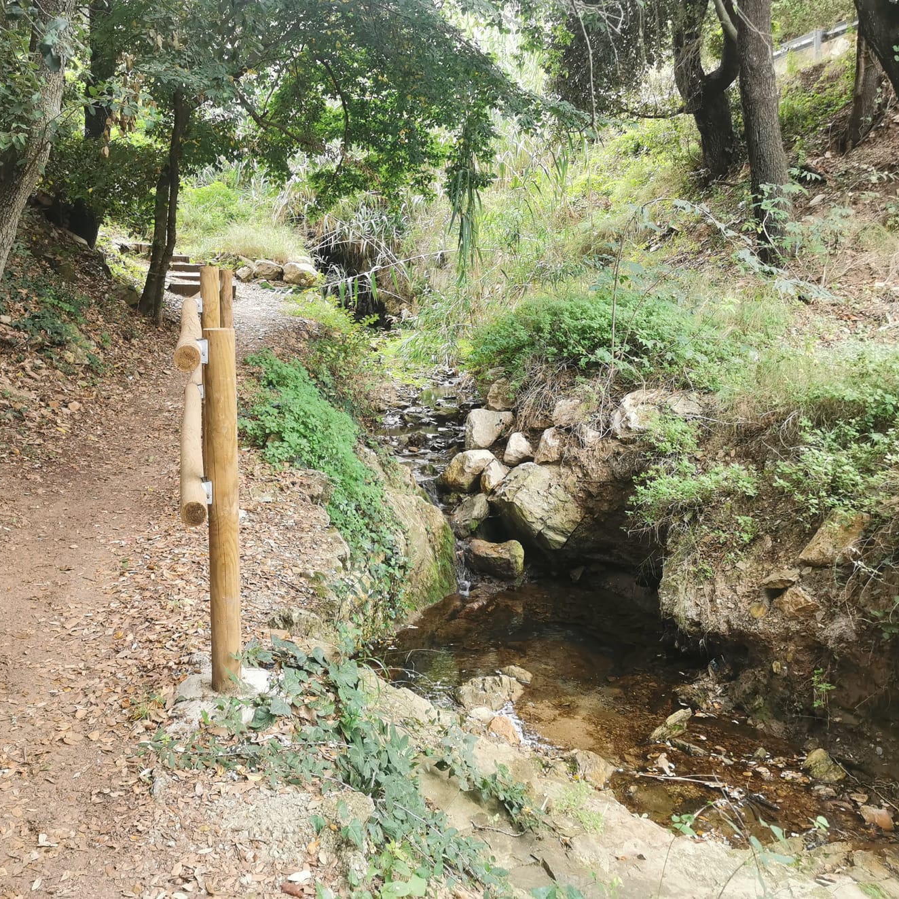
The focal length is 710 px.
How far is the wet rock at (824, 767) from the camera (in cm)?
513.7
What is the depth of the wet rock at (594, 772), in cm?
511.3
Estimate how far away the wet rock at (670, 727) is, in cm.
560.9
